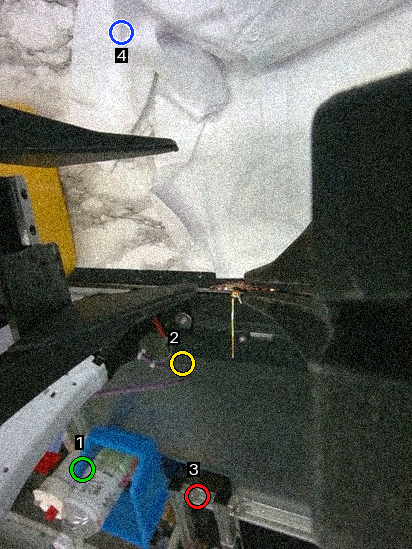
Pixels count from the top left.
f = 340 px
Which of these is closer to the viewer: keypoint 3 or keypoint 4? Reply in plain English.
In the comparison between keypoint 3 and keypoint 4, the closer to the camera is keypoint 4.
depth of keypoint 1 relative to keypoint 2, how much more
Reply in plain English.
From the viewpoint, keypoint 1 is farther than keypoint 2 by approximately 10.6 cm.
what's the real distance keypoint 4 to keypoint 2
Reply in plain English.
The distance separating keypoint 4 and keypoint 2 is roughly 49.2 cm.
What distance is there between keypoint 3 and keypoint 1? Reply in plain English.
Keypoint 3 and keypoint 1 sit about 26.7 cm from each other.
